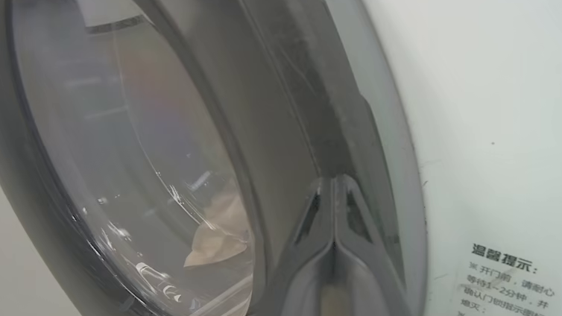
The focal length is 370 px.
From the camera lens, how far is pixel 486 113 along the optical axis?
0.082 meters

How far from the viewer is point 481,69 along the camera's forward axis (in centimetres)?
7.8

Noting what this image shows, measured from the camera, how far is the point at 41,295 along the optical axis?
0.773 metres

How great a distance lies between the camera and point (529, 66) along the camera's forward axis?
0.072m

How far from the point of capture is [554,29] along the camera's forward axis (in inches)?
2.60

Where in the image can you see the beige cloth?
[218, 240]

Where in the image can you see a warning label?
(505, 299)
